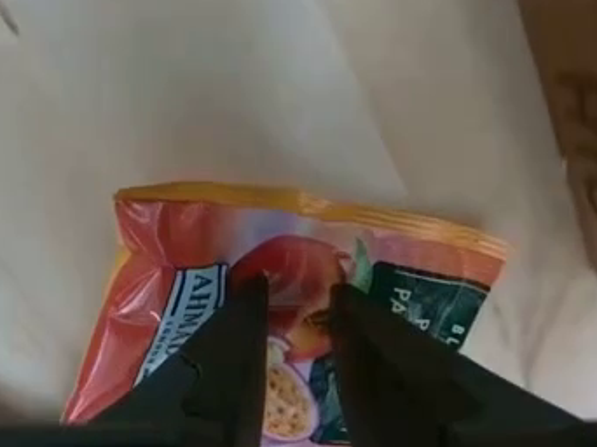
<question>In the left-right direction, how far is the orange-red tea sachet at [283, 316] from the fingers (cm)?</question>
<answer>0.4 centimetres to the left</answer>
